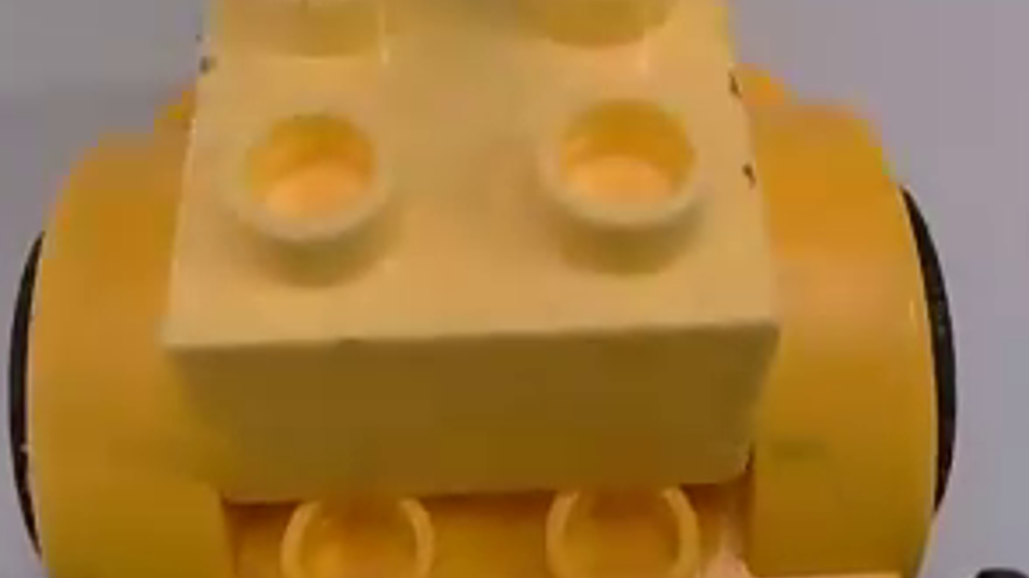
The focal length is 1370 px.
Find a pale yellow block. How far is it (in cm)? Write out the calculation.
Location: (474, 411)
Edges: (181, 197), (762, 175)
Size in the image = sqrt((762 - 181)^2 + (197 - 175)^2) = 581 px
Actual size ≈ 3.2 cm
Depth = focal length * actual size / size in the image = 1370 * 3.2 / 581 = 7.5 cm
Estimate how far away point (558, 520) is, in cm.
8.2
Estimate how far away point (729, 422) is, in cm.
7.8
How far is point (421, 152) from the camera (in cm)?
7.7
